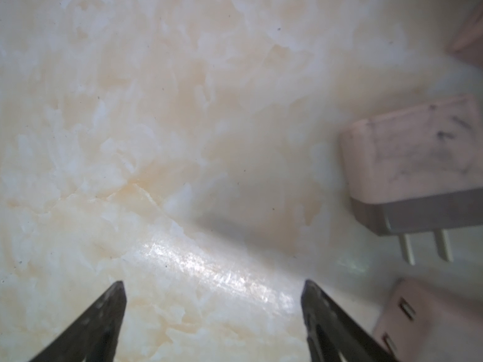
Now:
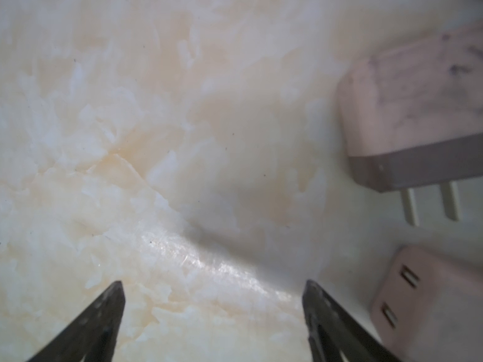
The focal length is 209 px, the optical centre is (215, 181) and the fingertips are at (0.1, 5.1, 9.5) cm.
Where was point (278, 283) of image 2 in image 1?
[285, 308]
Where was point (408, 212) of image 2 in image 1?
[404, 252]
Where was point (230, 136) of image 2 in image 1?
[242, 173]
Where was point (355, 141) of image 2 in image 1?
[356, 186]
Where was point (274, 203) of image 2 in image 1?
[282, 234]
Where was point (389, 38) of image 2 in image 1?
[384, 93]
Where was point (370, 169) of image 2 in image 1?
[369, 215]
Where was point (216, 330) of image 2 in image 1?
[228, 352]
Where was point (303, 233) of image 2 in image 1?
[309, 263]
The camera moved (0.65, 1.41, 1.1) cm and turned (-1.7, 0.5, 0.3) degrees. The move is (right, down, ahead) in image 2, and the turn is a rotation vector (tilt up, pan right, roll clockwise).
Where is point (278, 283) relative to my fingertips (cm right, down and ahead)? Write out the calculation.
In image 1: (285, 308)
Lens distortion: small, but non-square pixels can throw off triangulation
Estimated depth ≈ 11.3 cm
Right of the camera ≈ 3.4 cm
Down from the camera ≈ 5.1 cm
Offset = (right, down, depth) − fingertips = (3.4, 5.1, 11.3) − (0.1, 5.1, 9.5) = (3.3, 0.0, 1.8) cm
Would closing now pinch that exact spot? no
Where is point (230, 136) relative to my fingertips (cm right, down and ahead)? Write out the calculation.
In image 1: (242, 173)
Lens distortion: small, but non-square pixels can throw off triangulation
Estimated depth ≈ 11.3 cm
Right of the camera = (x − centre x) × depth ÷ focal length = (230 − 215) × 11.3 ÷ 209 = 0.8 cm
Down from the camera = (y − centre y) × depth ÷ focal length = (136 − 181) × 11.3 ÷ 209 = -2.4 cm
Offset = (right, down, depth) − fingertips = (0.8, -2.4, 11.3) − (0.1, 5.1, 9.5) = (0.7, -7.5, 1.8) cm
Would closing now pinch that exact spot? no
